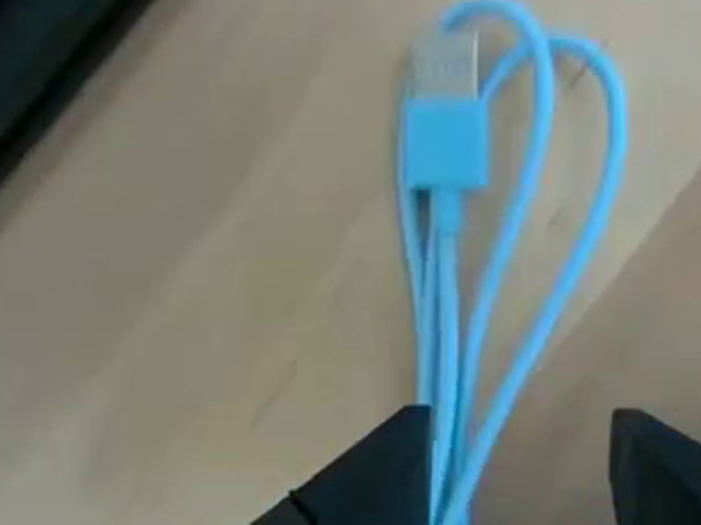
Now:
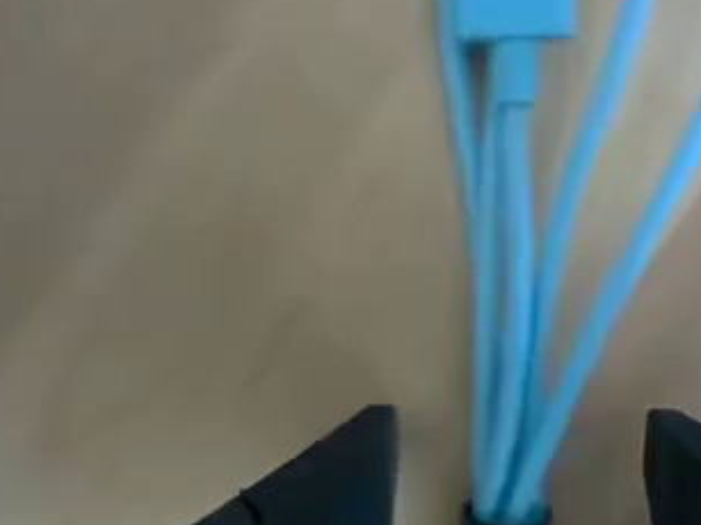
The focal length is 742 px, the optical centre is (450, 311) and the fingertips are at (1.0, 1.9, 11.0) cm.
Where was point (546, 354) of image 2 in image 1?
[470, 410]
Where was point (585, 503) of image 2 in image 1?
out of view
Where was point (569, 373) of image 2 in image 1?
[487, 425]
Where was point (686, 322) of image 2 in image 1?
[579, 393]
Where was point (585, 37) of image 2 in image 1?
[497, 187]
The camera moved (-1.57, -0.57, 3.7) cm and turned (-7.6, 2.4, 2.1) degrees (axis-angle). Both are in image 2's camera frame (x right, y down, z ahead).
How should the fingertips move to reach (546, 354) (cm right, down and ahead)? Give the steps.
Match in image 1: (470, 410)
Lens distortion: small
With the camera's turn undone = (470, 410) rotated by (7.6, -2.4, -2.1) degrees = (441, 311)
Disparity in x = 441 − 546 = -105 px
Pixels from centre = 441 − 450 = -9 px
Depth = (focal length × move right − pixels from centre × move ahead) ÷ disparity = (742 × (-1.57) − (-9) × 3.7) ÷ (-105) = (-1164.94 − (-33.3)) ÷ (-105) = -1131.64 ÷ (-105) = 10.8 cm
Right of the camera = (x − centre x) × depth ÷ focal length = (546 − 450) × 10.8 ÷ 742 = 1.4 cm
Down from the camera = (y − centre y) × depth ÷ focal length = (354 − 311) × 10.8 ÷ 742 = 0.6 cm
From the fingertips = (right, down, depth) − fingertips = (1.4, 0.6, 10.8) − (1.0, 1.9, 11.0) = (0.4, -1.3, -0.2) cm
Between the fingers? maybe
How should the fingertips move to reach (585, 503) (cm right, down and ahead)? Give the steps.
Match in image 1: out of view, so can't triangulate
Estimated depth ≈ 11.7 cm
Right of the camera = (x − centre x) × depth ÷ focal length = (585 − 450) × 11.7 ÷ 742 = 2.1 cm
Down from the camera = (y − centre y) × depth ÷ focal length = (503 − 311) × 11.7 ÷ 742 = 3.0 cm
From the fingertips = (right, down, depth) − fingertips = (2.1, 3.0, 11.7) − (1.0, 1.9, 11.0) = (1.1, 1.1, 0.7) cm
Between the fingers? maybe
